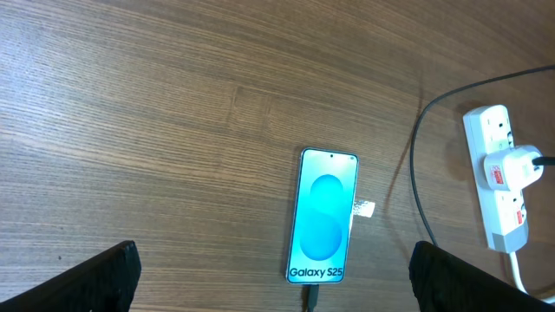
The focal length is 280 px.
sideways alignment to the phone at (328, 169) = 0.055 m to the right
finger-to-socket gap = 0.396 m
